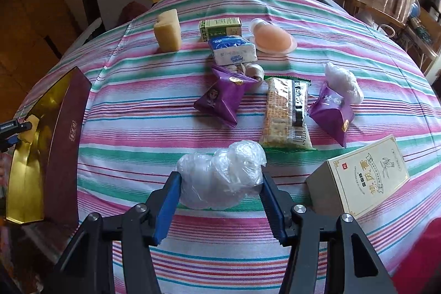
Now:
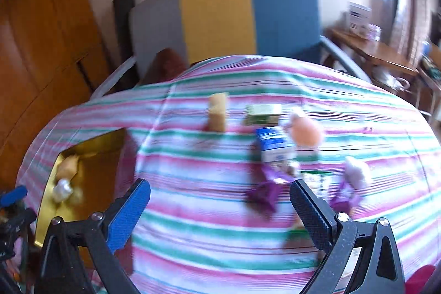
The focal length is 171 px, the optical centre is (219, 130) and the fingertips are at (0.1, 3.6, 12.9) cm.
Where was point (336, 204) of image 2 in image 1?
[320, 113]
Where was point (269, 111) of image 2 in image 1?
[226, 22]
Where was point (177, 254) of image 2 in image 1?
[116, 193]
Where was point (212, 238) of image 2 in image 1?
[155, 167]
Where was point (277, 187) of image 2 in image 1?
[230, 86]
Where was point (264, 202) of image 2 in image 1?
[218, 112]
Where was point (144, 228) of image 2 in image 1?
[85, 166]
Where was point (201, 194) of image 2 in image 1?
[145, 115]
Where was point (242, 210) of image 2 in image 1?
[191, 126]
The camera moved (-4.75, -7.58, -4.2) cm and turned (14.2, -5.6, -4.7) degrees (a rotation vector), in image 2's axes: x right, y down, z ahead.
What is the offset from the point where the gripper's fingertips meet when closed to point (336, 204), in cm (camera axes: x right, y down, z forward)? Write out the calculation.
Match in image 1: (320, 113)
Lens distortion: too large to triangulate
Depth by eye ≈ 18.1 cm
Right of the camera ≈ 16.4 cm
Down from the camera ≈ 10.5 cm
Offset = (right, down, depth) − fingertips = (16.4, 10.5, 18.1) − (0.1, 3.6, 12.9) = (16.3, 6.9, 5.2) cm
Between the fingers? no
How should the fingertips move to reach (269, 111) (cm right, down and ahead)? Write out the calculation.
Match in image 1: (226, 22)
Lens distortion: too large to triangulate
Depth by eye ≈ 32.3 cm
Right of the camera ≈ 9.8 cm
Down from the camera ≈ -3.7 cm
Offset = (right, down, depth) − fingertips = (9.8, -3.7, 32.3) − (0.1, 3.6, 12.9) = (9.7, -7.3, 19.4) cm
Between the fingers? no
